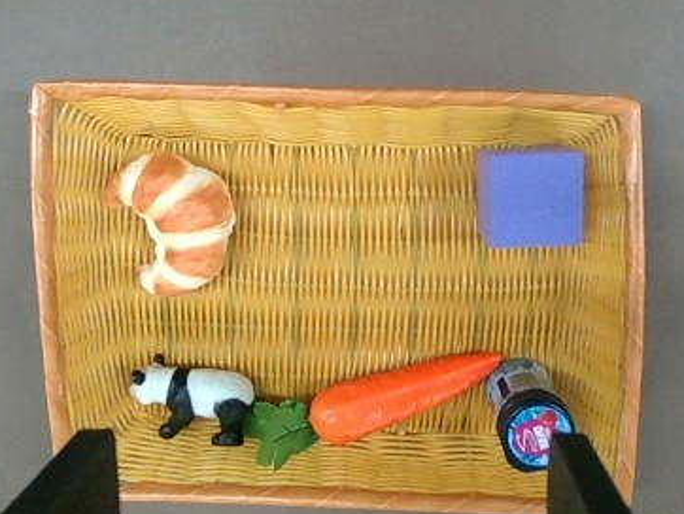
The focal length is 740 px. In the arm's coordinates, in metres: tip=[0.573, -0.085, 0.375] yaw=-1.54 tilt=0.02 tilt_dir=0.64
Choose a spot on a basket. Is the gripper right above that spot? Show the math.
Basket: at (361, 271)
Going straight down, the gripper lands at: (371, 248)
Error right in the picture ~ -0.008 m
Error up in the picture ~ -0.018 m
Picture right, in the arm's axes = (cos(yaw), sin(yaw)) = (cos(-1.54), sin(-1.54)) = (0.031, -1.000)
Picture up, in the arm's axes = (-sin(yaw), cos(yaw)) = (1.000, 0.031)
Move = error right * picture right + error up * picture up = -0.008 * (0.031, -1.000) + (-0.018) * (1.000, 0.031) = (-0.018, 0.007) m
Target = tip + move = (0.573, -0.085) + (-0.018, 0.007) = (0.555, -0.078) m
Distance to move = sqrt((-0.018)**2 + 0.007**2) = 0.019 m
Lined up (within 0.02 m)? 0.019 < 0.02, so yes
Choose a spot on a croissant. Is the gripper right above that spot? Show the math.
Croissant: at (186, 205)
Going straight down, the gripper lands at: (371, 248)
Error right in the picture ~ -0.121 m
Error up in the picture ~ 0.038 m
Picture right, in the arm's axes = (cos(yaw), sin(yaw)) = (cos(-1.54), sin(-1.54)) = (0.031, -1.000)
Picture up, in the arm's axes = (-sin(yaw), cos(yaw)) = (1.000, 0.031)
Move = error right * picture right + error up * picture up = -0.121 * (0.031, -1.000) + 0.038 * (1.000, 0.031) = (0.034, 0.122) m
Target = tip + move = (0.573, -0.085) + (0.034, 0.122) = (0.607, 0.037) m
Distance to move = sqrt(0.034**2 + 0.122**2) = 0.127 m
Lined up (within 0.02 m)? 0.127 >= 0.02, so no
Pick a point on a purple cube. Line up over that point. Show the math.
Purple cube: at (530, 189)
Going straight down, the gripper lands at: (371, 248)
Error right in the picture ~ 0.103 m
Error up in the picture ~ 0.044 m
Picture right, in the arm's axes = (cos(yaw), sin(yaw)) = (cos(-1.54), sin(-1.54)) = (0.031, -1.000)
Picture up, in the arm's axes = (-sin(yaw), cos(yaw)) = (1.000, 0.031)
Move = error right * picture right + error up * picture up = 0.103 * (0.031, -1.000) + 0.044 * (1.000, 0.031) = (0.047, -0.102) m
Target = tip + move = (0.573, -0.085) + (0.047, -0.102) = (0.620, -0.187) m
Distance to move = sqrt(0.047**2 + (-0.102)**2) = 0.112 m
Already lined up (within 0.02 m)? 0.112 >= 0.02, so no
